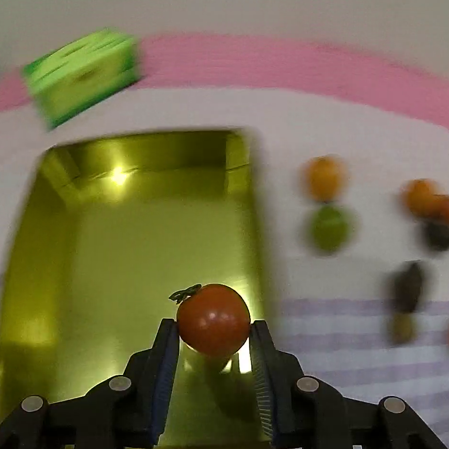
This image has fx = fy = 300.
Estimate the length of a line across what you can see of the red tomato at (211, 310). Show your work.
True span ≈ 3.1 cm
Edge pixels: (206, 285), (221, 357)
Span in the image = sqrt((221 - 206)^2 + (357 - 285)^2) = 74 px
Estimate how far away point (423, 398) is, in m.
0.164
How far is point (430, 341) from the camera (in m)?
0.183
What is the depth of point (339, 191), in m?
0.222
